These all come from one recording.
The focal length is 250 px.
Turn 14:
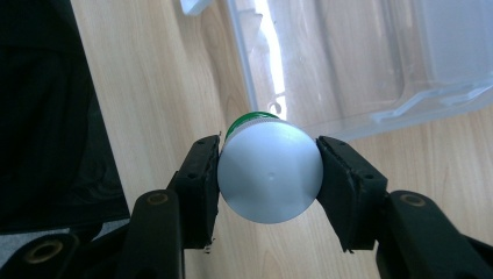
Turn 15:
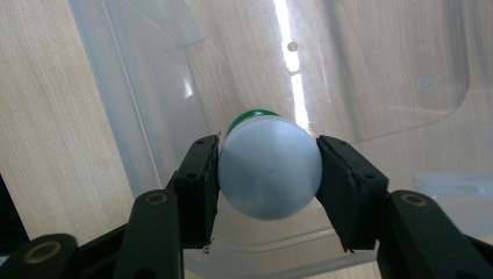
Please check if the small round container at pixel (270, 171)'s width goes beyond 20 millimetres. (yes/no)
Yes
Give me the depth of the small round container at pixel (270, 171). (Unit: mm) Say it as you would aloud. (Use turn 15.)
Eighty-nine millimetres
